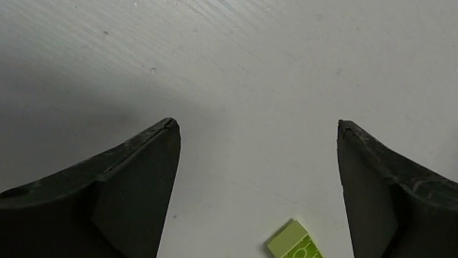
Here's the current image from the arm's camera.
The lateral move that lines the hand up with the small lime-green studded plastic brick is 2.3 centimeters to the right.
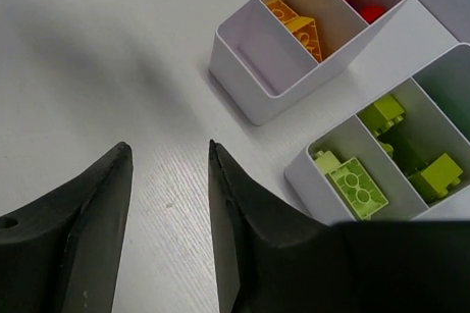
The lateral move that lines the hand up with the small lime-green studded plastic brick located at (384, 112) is 17.3 centimeters to the right.
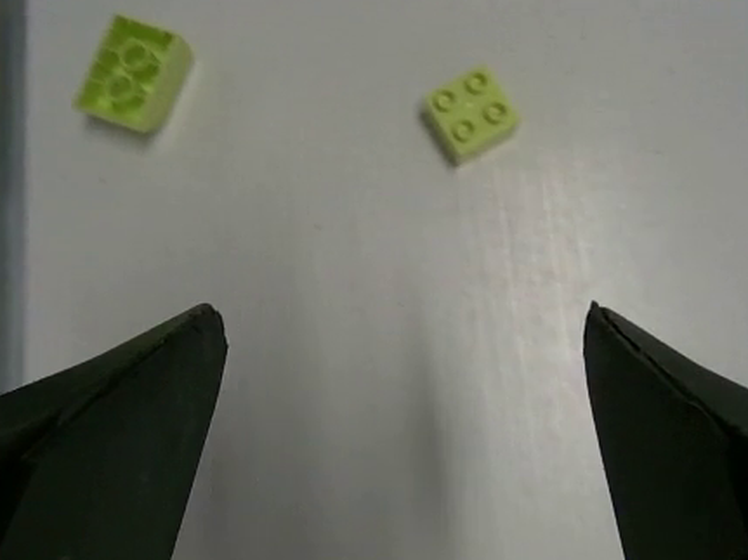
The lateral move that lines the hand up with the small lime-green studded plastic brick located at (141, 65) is 12.3 centimeters to the left.
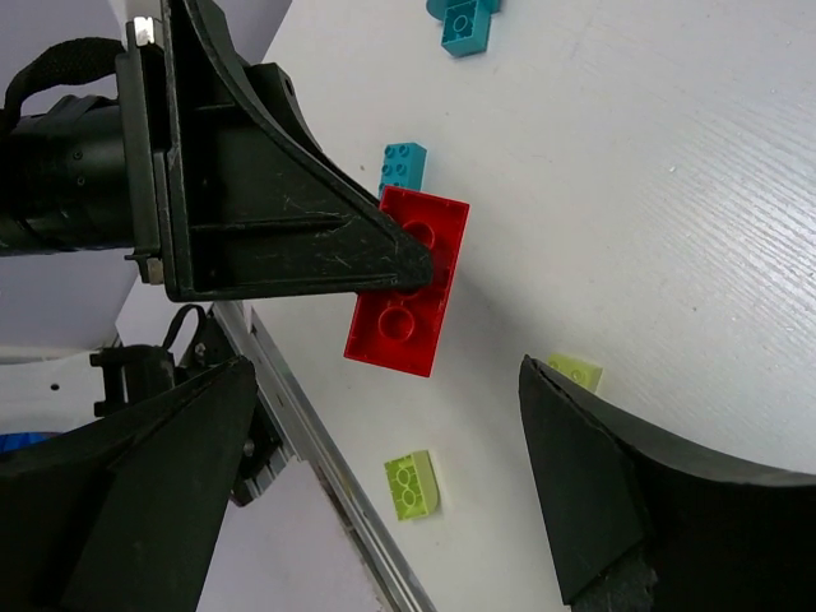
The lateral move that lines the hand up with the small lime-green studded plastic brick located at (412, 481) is 0.9 centimeters to the right.
